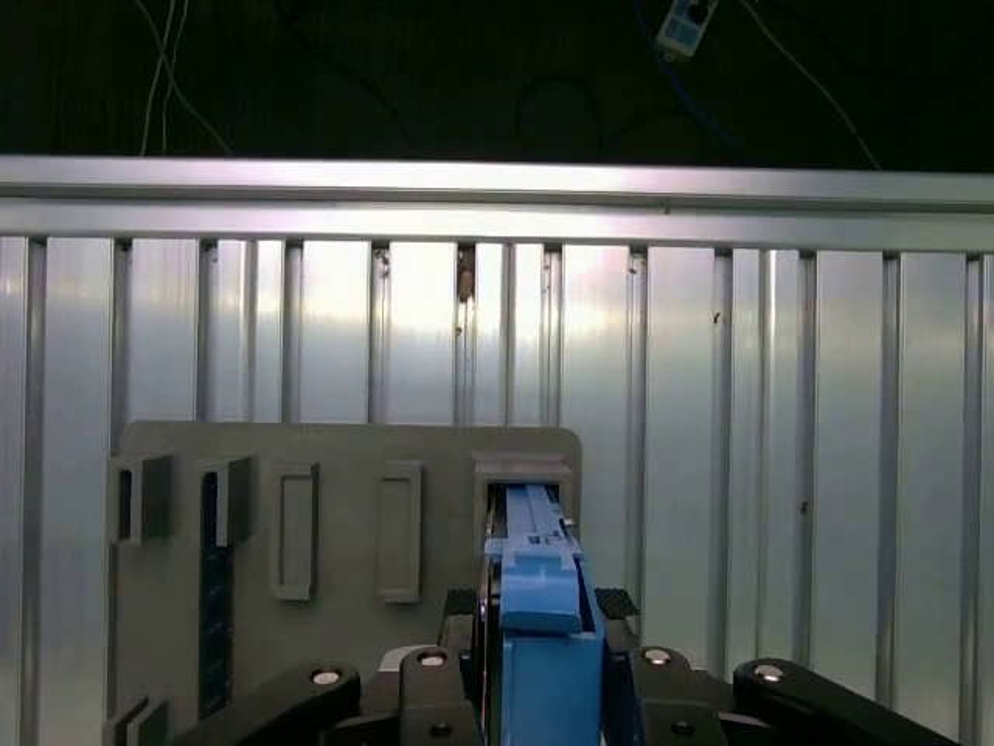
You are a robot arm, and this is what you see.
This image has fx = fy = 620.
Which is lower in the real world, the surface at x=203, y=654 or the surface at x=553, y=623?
surface at x=203, y=654
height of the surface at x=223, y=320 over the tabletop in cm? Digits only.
0.0
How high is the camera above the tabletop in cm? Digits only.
28.5
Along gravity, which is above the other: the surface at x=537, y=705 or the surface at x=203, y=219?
surface at x=537, y=705
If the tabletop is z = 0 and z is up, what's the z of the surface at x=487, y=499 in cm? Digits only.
4.3
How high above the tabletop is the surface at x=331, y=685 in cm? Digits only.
18.1
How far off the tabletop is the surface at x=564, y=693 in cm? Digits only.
15.8
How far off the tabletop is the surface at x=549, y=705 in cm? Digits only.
15.8
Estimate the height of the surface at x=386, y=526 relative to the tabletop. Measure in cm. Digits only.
1.5
